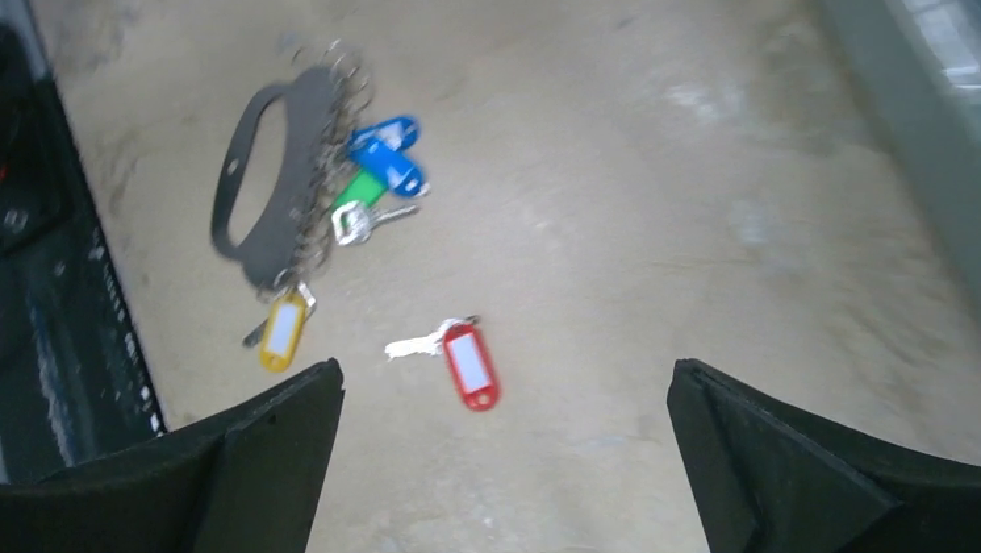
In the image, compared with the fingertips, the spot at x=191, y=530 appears lower.
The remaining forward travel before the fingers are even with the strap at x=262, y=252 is 166 mm.
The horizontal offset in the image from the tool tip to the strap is 158 mm left.
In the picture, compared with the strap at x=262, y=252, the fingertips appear lower.
